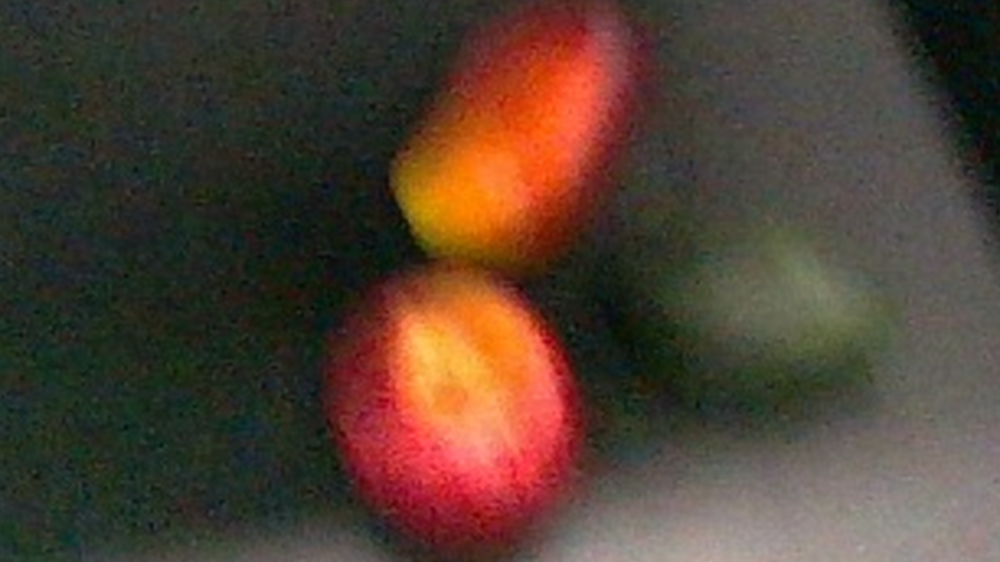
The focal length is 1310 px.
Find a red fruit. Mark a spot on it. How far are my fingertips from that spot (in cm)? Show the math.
Where the fingertips would meet: at (488, 383), depth ≈ 10.0 cm
Red fruit: at (455, 403), depth ≈ 39.1 cm
Ahead = object depth - fingertip depth = 39.1 - 10.0 = 29.1 cm
Right of the fingertips ≈ 1.3 cm
Down from the fingertips ≈ 7.1 cm
Total distance = sqrt(ahead^2 + right^2 + down^2) = sqrt(29.1^2 + 1.3^2 + 7.1^2) = 30.0 cm
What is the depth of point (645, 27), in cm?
55.6
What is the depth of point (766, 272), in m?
0.428
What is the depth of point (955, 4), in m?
0.516
